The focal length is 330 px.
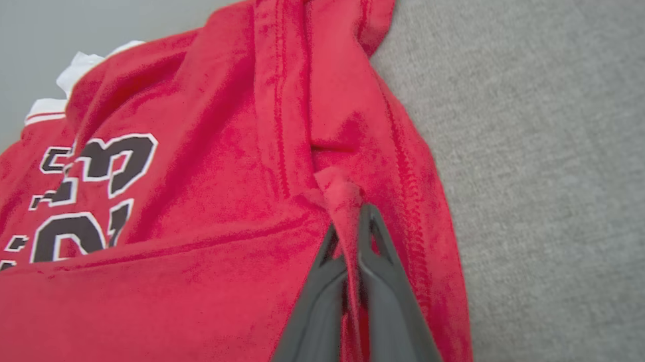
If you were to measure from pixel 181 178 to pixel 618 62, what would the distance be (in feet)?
0.66

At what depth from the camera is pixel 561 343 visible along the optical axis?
0.09 metres

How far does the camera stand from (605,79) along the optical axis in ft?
0.37

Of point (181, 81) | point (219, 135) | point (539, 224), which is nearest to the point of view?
point (539, 224)

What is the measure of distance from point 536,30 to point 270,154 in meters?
0.13

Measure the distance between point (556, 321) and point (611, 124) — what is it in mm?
71

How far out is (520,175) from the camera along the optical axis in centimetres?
11.2

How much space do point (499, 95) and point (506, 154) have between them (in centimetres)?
2.9

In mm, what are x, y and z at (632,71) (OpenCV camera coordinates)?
(115, -41, 110)

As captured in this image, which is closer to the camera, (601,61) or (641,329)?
(641,329)

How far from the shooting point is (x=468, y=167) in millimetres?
123

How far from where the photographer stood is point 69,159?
0.23m

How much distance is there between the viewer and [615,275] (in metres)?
0.09

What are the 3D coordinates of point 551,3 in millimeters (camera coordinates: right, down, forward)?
(106, -83, 143)

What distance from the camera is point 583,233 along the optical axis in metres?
0.10

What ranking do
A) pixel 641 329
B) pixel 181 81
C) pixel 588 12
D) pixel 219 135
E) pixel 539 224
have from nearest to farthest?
pixel 641 329, pixel 539 224, pixel 588 12, pixel 219 135, pixel 181 81

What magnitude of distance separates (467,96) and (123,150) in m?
0.20

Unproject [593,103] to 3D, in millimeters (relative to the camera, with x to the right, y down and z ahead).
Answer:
(99, -29, 111)

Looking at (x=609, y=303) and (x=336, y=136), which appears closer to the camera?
(x=609, y=303)

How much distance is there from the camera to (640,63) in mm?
110

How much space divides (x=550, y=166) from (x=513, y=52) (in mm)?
60

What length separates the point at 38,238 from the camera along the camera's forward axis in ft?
0.69

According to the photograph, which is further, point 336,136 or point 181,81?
point 181,81
